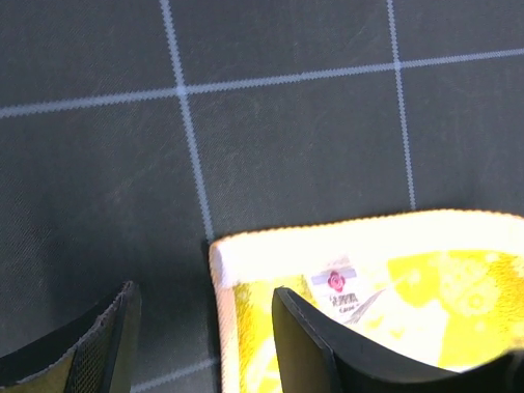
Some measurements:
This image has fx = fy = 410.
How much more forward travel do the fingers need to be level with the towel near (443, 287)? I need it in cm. about 3.4 centimetres
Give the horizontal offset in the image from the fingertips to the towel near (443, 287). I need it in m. right: 0.122 metres
